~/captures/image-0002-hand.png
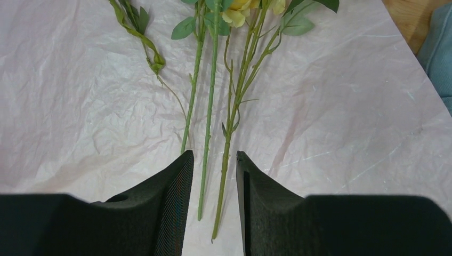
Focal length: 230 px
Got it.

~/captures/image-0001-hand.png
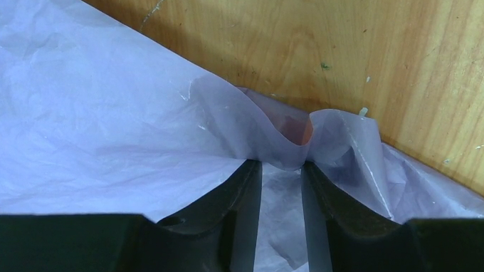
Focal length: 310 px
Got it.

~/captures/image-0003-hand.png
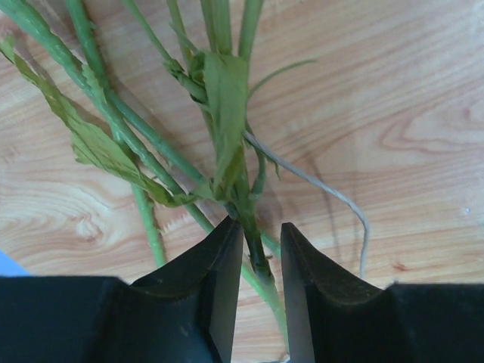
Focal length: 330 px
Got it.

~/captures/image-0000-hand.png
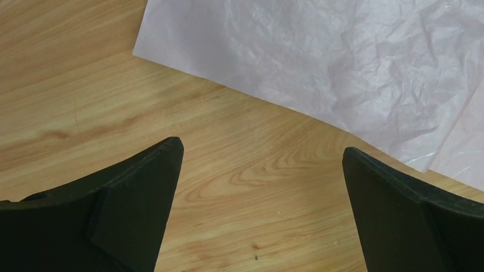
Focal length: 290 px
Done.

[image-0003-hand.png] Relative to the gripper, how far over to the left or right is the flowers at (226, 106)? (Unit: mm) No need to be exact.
10 millimeters to the left
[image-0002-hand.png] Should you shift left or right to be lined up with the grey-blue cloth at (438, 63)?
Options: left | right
right
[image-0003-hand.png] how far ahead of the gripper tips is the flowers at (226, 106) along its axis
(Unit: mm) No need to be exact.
9 millimeters
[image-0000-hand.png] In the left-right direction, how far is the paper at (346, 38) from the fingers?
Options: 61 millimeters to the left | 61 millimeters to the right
61 millimeters to the right
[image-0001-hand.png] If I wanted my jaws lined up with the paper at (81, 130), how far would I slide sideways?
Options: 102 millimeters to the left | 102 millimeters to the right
102 millimeters to the left
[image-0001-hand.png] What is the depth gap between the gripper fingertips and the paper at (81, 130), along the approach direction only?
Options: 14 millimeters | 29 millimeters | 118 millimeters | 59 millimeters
14 millimeters
